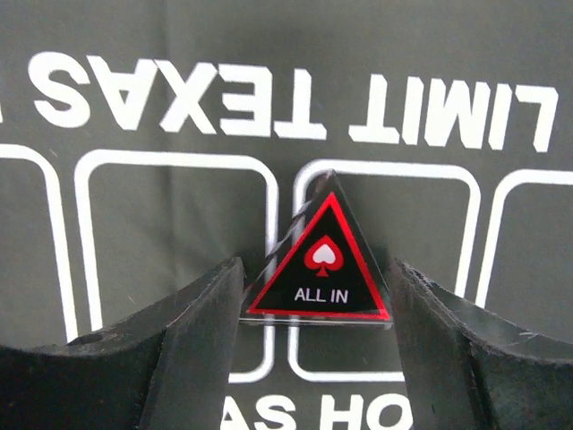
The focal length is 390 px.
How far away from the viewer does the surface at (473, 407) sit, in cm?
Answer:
The camera sees the surface at (473, 407) at a depth of 6.5 centimeters.
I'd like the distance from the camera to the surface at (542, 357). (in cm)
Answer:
The surface at (542, 357) appears at a camera distance of 5.8 centimeters.
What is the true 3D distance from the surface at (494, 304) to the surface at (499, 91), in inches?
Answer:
The surface at (494, 304) and the surface at (499, 91) sit about 3.4 inches from each other.
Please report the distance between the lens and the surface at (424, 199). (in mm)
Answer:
From the viewpoint of this photo, the surface at (424, 199) is 147 millimeters away.
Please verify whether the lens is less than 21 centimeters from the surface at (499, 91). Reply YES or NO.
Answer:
YES
